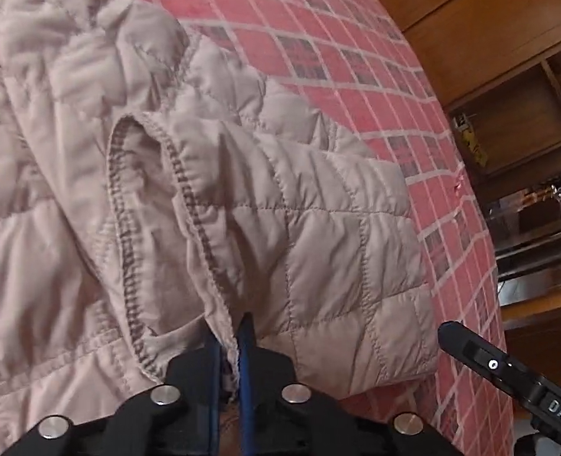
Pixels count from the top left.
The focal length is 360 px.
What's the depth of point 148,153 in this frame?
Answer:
about 11.5 cm
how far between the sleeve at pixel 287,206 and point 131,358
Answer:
about 7.8 cm
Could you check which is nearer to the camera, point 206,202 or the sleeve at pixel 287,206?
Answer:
point 206,202
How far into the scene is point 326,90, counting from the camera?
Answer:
about 27.8 cm
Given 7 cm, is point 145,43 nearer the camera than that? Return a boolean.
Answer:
false
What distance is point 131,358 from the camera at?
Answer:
about 11.8 cm
